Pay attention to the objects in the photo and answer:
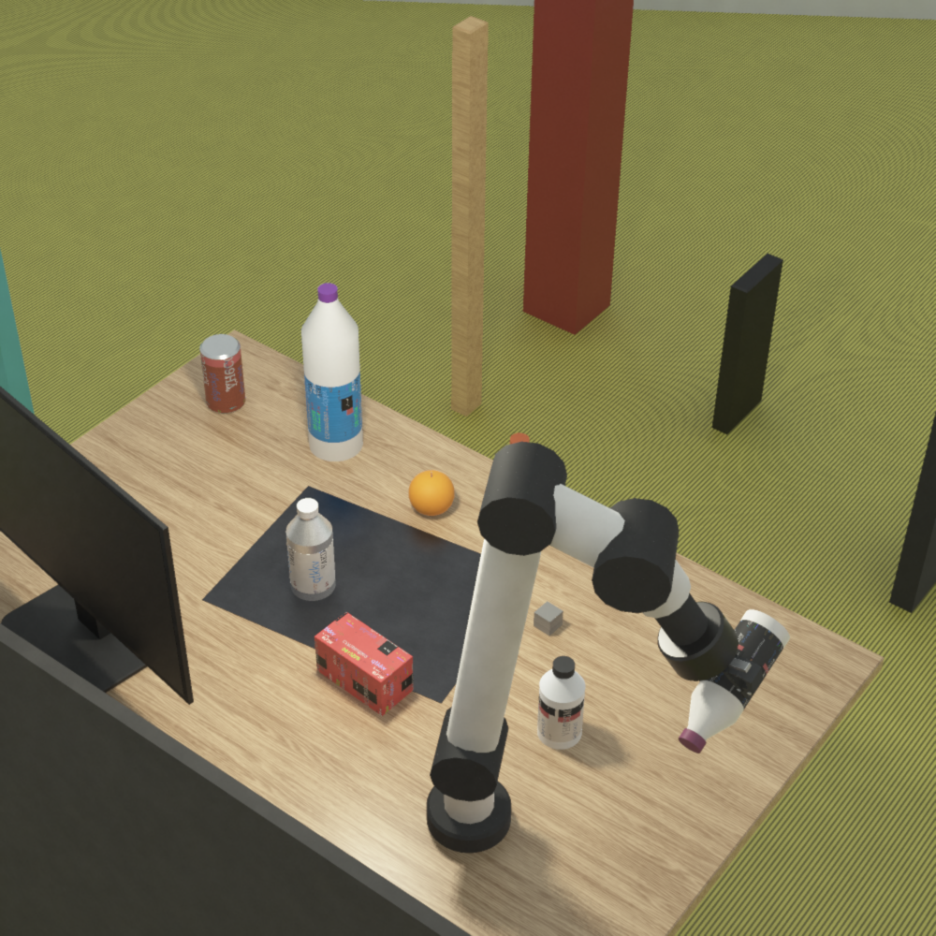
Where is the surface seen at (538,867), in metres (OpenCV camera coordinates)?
(0.091, 0.512, 2.226)

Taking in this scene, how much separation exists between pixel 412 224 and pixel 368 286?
0.316m

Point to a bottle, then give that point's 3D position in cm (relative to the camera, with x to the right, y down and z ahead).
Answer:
[721,693], at (29.0, 25.7, 198.6)

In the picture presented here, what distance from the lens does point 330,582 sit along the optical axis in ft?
8.437

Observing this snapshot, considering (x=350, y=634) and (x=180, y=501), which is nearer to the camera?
(x=350, y=634)

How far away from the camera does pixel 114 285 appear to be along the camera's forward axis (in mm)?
4568

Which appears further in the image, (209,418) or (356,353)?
(209,418)

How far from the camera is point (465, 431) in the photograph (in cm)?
414.0

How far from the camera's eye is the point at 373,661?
2.390 metres

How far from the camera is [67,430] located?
13.551 ft

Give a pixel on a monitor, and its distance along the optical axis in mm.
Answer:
[88, 562], 2356 mm

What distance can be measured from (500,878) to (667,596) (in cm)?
56.2

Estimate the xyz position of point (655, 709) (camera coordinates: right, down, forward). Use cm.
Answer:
(26.2, 33.7, 242.6)

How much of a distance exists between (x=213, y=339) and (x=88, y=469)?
0.687m

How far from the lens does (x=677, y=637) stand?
193.2 cm

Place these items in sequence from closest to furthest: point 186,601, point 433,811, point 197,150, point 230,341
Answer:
1. point 433,811
2. point 186,601
3. point 230,341
4. point 197,150

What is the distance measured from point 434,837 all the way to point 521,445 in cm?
62.8

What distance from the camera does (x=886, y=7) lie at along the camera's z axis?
224.62 inches

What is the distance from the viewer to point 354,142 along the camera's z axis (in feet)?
16.779
